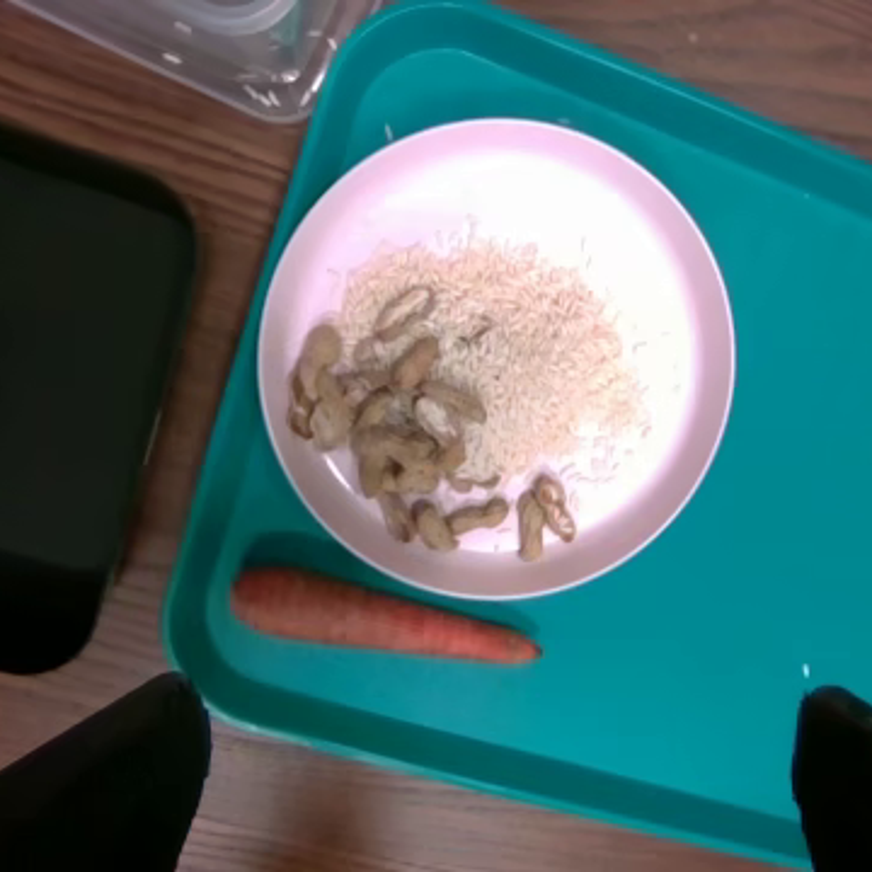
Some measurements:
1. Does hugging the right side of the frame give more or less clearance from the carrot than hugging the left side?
More.
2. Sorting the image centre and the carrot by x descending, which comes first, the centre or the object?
The centre.
